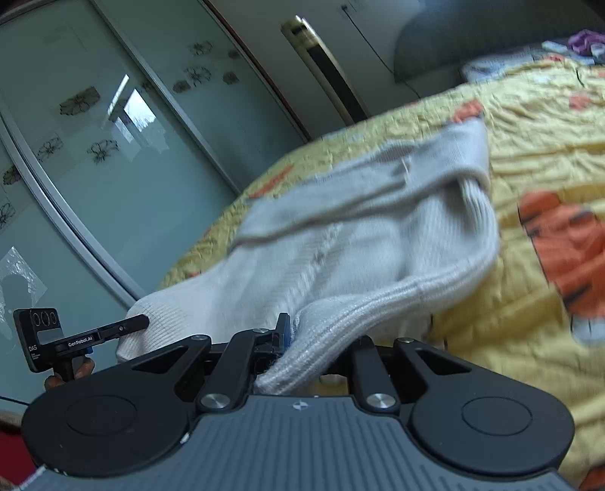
Where along the depth axis is point (329, 144), counting from the camera?
86.3 cm.
Where along the depth axis is point (298, 364), counting from the camera?
8.2 cm.
Where along the depth axis is point (154, 459), counting from the camera?
3.5 cm.
Where along the depth axis is point (167, 244), counting from the camera?
109.6 cm.
Where along the depth axis is point (156, 123), counting from the camera?
109.3 cm.
Where along the depth axis is point (58, 266), counting from the camera?
74.1 cm.
How far do you reckon point (298, 364) is from point (96, 248)?
108.2 cm.
Is the camera more than 70 cm away from point (96, 248)?
Yep.
